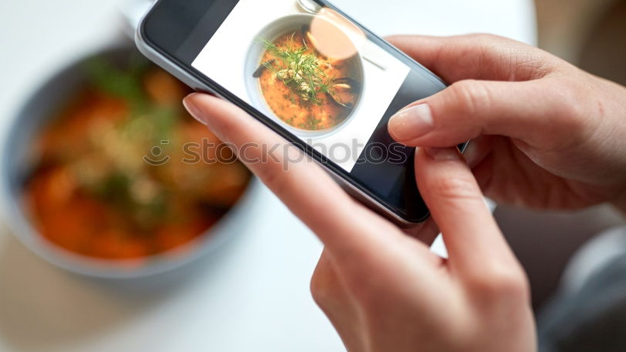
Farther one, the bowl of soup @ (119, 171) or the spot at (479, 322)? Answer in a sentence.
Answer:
Of the bowl of soup @ (119, 171) and the spot at (479, 322), the one with the larger depth is the bowl of soup @ (119, 171).
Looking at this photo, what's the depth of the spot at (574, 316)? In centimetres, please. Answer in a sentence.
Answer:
Relative to the camera, the spot at (574, 316) sits at a depth of 40.7 cm.
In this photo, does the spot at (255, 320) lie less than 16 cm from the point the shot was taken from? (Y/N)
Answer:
N
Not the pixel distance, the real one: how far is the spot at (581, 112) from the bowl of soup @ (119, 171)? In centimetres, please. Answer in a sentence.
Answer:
The real-world distance between the spot at (581, 112) and the bowl of soup @ (119, 171) is approximately 24.9 cm.
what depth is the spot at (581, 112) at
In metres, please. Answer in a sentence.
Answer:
From the lens, the spot at (581, 112) is about 0.314 m away.
